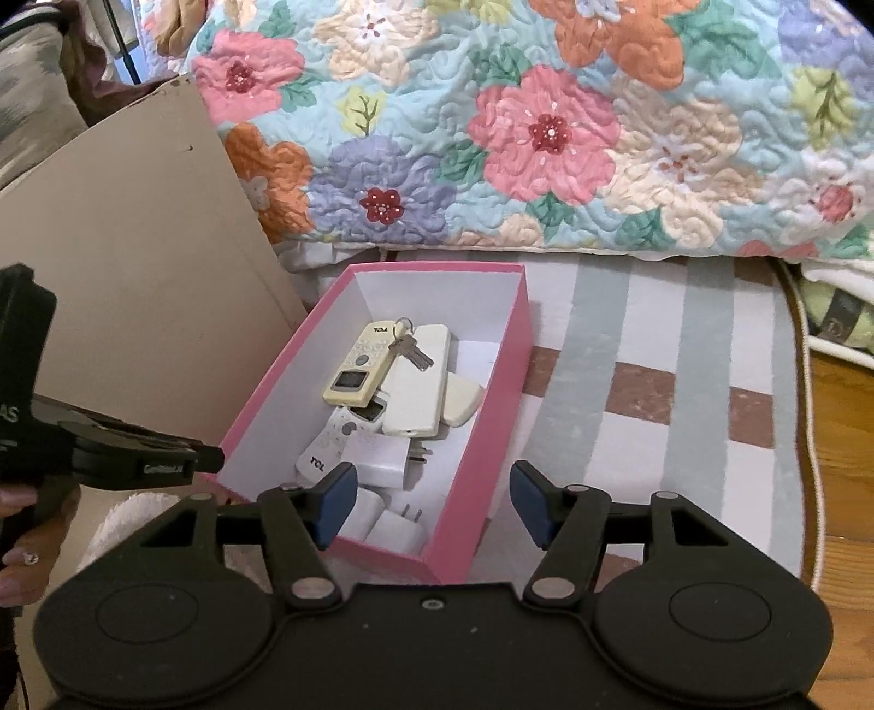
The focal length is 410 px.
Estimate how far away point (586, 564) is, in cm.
6.2
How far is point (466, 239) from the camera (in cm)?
43.0
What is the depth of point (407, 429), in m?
0.37
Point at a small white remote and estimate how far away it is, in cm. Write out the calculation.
Pixel: (323, 454)
Edge pixels: (297, 470), (382, 398)
Size in pixels = sqrt((382 - 297)**2 + (470 - 398)**2) = 111 px
Real size ~ 11.6 cm
Depth = focal length * real size / size in pixels = 410 * 11.6 / 111 = 42.8 cm
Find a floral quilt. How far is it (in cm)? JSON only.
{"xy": [629, 126], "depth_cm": 29.0}
